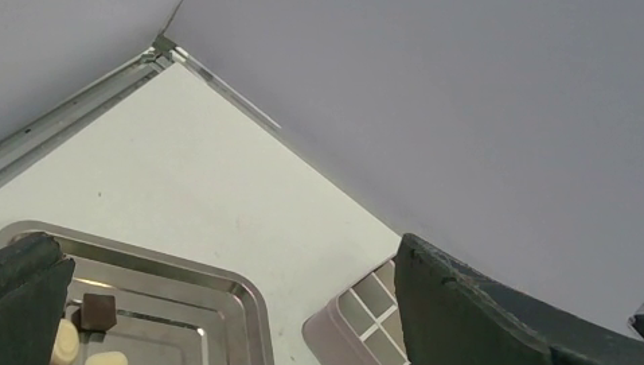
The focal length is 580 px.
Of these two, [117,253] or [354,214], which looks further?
[354,214]

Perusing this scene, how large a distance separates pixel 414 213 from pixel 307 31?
0.296 metres

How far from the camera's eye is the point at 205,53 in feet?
2.674

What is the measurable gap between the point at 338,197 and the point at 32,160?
40.6 cm

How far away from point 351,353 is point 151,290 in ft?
0.651

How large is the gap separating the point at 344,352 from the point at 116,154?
308mm

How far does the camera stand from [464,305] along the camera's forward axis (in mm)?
104

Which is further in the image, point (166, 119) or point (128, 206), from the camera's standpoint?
point (166, 119)

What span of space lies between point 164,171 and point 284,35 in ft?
0.867

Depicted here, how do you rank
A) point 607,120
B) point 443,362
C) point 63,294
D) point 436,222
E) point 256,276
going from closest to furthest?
1. point 443,362
2. point 63,294
3. point 256,276
4. point 607,120
5. point 436,222

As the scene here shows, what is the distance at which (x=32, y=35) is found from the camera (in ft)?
1.541

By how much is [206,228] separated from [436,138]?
1.121 feet

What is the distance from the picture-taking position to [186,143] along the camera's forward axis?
681 millimetres

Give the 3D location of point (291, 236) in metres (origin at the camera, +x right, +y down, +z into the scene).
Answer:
(-0.038, 0.063, 0.684)

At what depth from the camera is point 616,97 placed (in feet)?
2.315

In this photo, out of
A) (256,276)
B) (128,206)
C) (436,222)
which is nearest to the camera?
(128,206)

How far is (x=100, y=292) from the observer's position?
0.478 meters

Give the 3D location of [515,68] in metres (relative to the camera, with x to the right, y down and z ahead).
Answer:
(0.225, -0.135, 0.718)

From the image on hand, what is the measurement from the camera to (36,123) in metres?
0.602

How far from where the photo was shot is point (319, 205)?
2.502 feet

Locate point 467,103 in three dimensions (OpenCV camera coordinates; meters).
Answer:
(0.178, -0.099, 0.753)

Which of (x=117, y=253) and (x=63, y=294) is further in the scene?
(x=117, y=253)

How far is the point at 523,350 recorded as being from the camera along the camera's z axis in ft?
0.270
